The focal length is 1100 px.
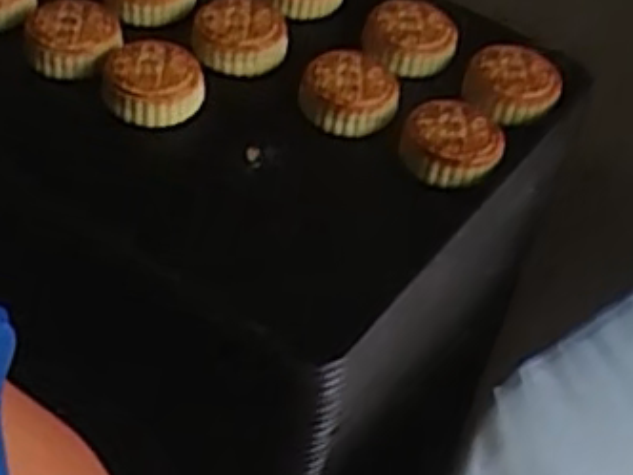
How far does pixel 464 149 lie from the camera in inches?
31.67

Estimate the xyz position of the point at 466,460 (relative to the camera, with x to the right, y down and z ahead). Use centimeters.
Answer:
(9.7, 14.5, 71.6)

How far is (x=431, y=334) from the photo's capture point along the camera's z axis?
31.03 inches

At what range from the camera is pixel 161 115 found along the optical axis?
2.690 feet

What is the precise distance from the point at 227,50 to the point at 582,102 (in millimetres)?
276

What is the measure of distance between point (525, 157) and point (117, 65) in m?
0.309

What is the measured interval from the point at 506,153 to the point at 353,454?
0.246 meters

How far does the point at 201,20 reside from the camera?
0.864 m

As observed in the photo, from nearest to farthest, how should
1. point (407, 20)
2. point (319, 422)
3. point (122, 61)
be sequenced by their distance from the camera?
point (319, 422) < point (122, 61) < point (407, 20)

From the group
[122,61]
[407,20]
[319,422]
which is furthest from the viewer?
[407,20]

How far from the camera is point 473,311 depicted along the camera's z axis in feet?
2.728

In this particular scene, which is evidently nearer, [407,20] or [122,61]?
[122,61]

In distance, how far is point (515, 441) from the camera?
0.719 m

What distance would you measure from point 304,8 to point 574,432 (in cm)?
41.0

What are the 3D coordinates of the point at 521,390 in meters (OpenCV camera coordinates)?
(0.140, 0.104, 0.752)

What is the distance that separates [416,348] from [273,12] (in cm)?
30.5

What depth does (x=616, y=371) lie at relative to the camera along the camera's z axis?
2.520ft

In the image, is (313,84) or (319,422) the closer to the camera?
(319,422)

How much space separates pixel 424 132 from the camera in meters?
0.796

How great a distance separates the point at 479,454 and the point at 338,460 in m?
0.093

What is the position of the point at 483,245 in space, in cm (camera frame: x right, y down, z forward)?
(12.0, 0.5, 79.1)

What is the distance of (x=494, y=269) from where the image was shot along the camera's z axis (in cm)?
83.5

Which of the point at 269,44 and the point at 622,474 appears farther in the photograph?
the point at 269,44
